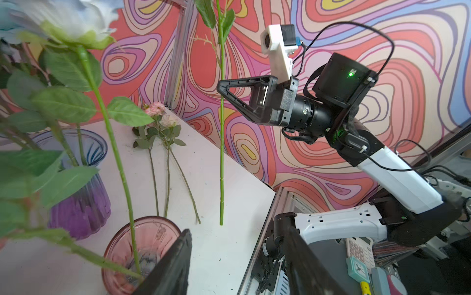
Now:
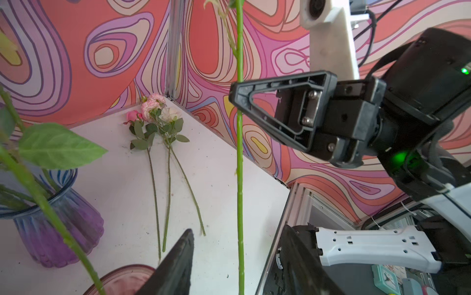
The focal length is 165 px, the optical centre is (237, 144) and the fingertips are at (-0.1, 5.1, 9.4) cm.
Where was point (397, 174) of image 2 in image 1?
[335, 144]
